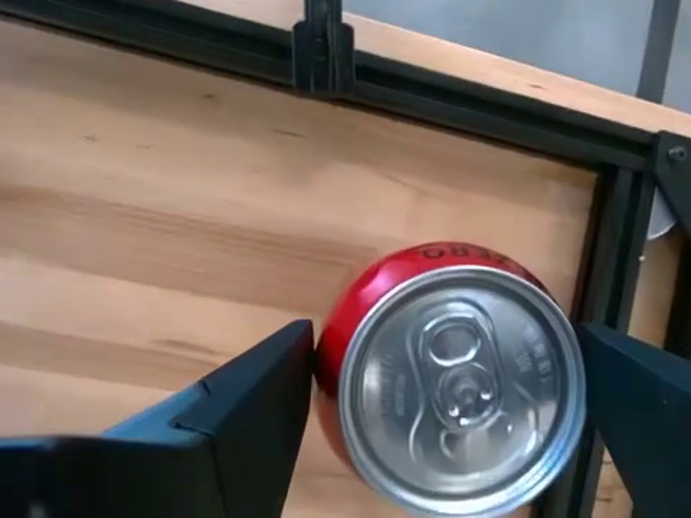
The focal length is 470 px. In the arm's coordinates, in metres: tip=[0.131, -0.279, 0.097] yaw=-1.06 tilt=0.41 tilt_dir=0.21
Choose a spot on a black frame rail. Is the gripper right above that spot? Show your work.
Black frame rail: pixel (619, 274)
Going straight down, the gripper lands at: (456, 340)
Gap right in the image ≈ 0.101 m
Gap up in the image ≈ 0.015 m
Image right, in the arm's axes = (cos(yaw), sin(yaw)) = (cos(-1.06), sin(-1.06)) = (0.489, -0.872)
Image up, in the arm's axes = (-sin(yaw), cos(yaw)) = (0.872, 0.489)
Move = gap right × image right + gap up × image up = 0.101 × (0.489, -0.872) + 0.015 × (0.872, 0.489) = (0.062, -0.081) m
Target = tip + move = (0.131, -0.279) + (0.062, -0.081) = (0.193, -0.360) m
Distance to move = √(0.062² + (-0.081)²) = 0.102 m
Lined up (within 0.02 m)? 0.102 ≥ 0.02, so no
